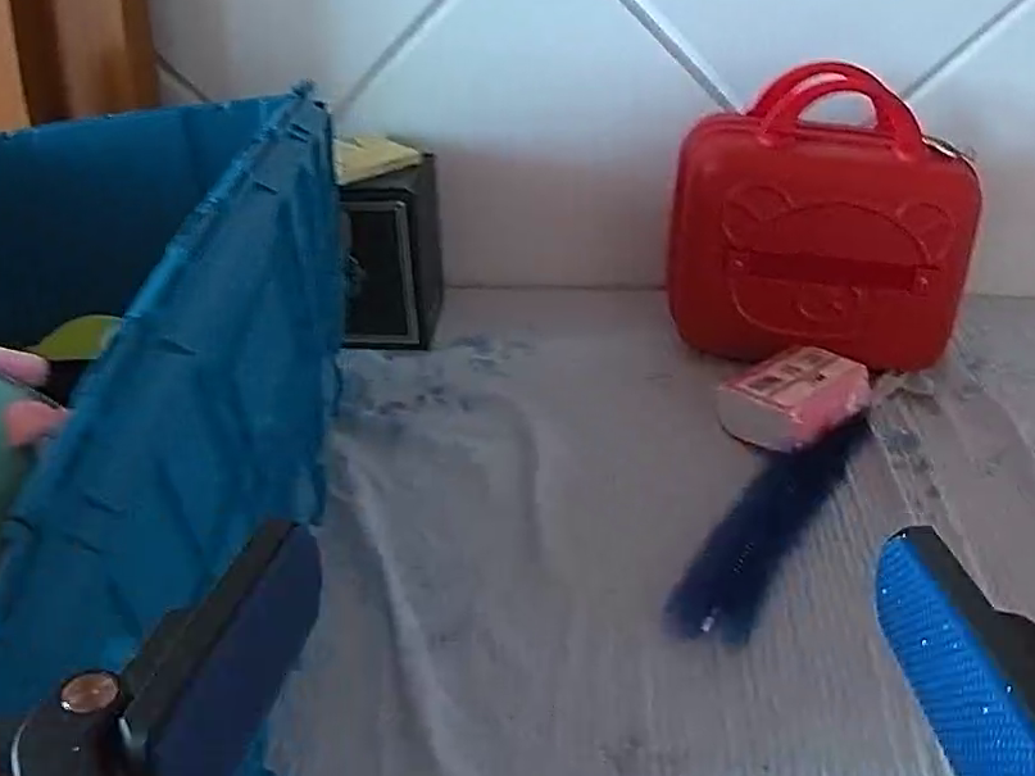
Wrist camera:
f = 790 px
Compared with the left side of the image, does the right side show less or more of the small pink box seen at <788, 404>? -> more
If you cut the photo in half but wanted to keep the dark blue tassel, which half would you keep, right or left? -> right
If you had to point to where the dark blue tassel is, would you point right or left of centre? -> right
Is the red mini suitcase seen at <826, 244> closest to the right or left edge of the photo? -> right
